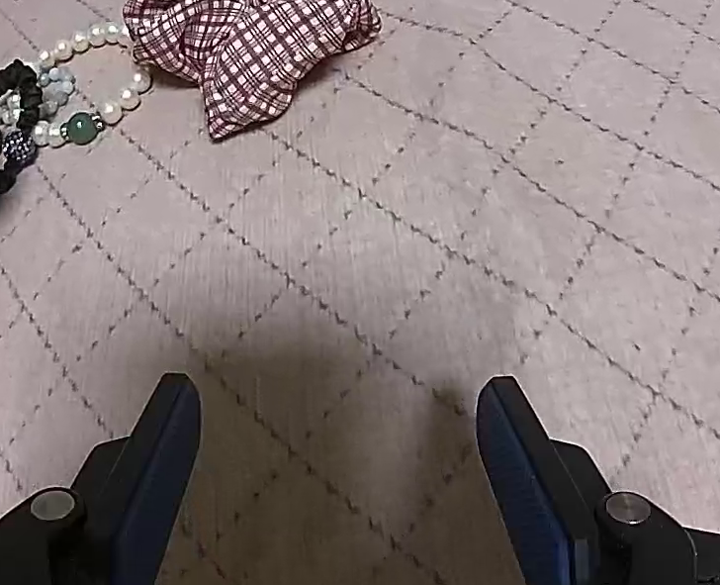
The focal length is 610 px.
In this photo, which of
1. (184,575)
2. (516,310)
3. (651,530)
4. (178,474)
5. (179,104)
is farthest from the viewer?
(179,104)

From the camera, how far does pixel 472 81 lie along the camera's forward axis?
0.633 ft

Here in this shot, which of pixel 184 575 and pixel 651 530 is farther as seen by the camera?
pixel 184 575

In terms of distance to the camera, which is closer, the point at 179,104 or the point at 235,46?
the point at 235,46

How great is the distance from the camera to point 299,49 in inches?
7.16

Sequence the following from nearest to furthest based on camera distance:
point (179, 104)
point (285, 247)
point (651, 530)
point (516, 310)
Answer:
point (651, 530), point (516, 310), point (285, 247), point (179, 104)

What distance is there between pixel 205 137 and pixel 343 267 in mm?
76

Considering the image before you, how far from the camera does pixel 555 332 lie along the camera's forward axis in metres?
0.149

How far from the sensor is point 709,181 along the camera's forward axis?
0.530 ft

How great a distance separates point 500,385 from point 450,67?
128mm

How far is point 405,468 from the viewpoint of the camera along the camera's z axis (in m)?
0.141

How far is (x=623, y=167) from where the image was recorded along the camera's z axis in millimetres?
169

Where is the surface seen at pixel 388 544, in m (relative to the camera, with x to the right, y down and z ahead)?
(0.007, 0.059, 0.133)

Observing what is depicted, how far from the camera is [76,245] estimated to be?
188mm

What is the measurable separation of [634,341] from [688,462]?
1.37 inches

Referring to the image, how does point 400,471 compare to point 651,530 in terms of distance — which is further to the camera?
point 400,471

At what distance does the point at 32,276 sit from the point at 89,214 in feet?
0.098

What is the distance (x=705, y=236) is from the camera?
6.04 inches

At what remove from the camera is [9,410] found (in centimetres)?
16.1

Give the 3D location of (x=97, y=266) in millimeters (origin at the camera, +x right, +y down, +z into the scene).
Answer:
(-84, -7, 183)

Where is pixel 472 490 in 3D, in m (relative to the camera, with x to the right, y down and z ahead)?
(0.026, 0.047, 0.135)

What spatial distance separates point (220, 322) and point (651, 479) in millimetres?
121

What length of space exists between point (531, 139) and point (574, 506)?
0.420 feet
